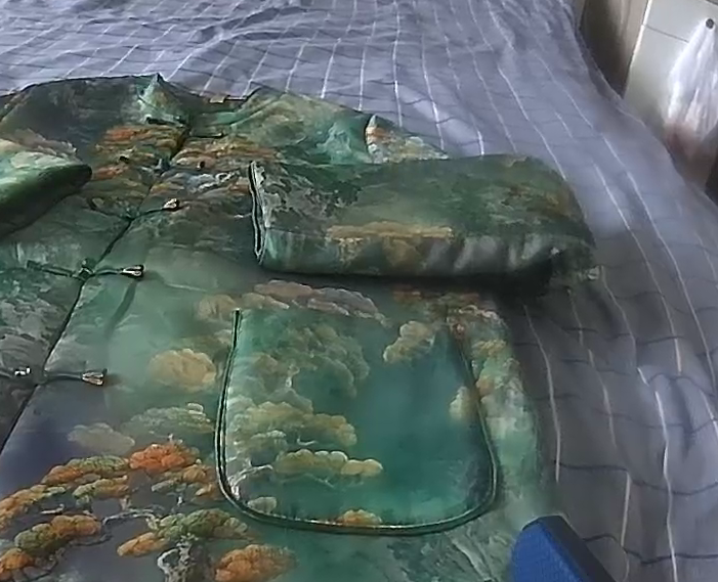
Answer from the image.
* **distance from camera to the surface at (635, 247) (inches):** 22.0
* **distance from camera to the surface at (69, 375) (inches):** 11.4
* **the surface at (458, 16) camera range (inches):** 55.3
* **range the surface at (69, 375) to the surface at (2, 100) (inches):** 16.9
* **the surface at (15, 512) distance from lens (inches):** 8.3
